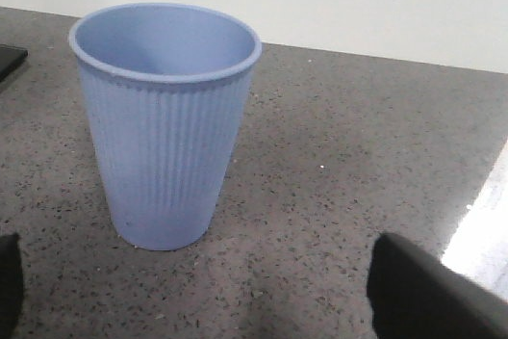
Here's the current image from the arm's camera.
I'm curious how wide the light blue cup is. Answer in millimeters. Format: JSON -> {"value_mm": 69}
Need to know how long the light blue cup is before moving on. Answer in millimeters. Format: JSON -> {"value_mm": 115}
Compute the depth of the light blue cup in camera coordinates. Answer in millimeters. Format: JSON -> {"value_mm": 182}
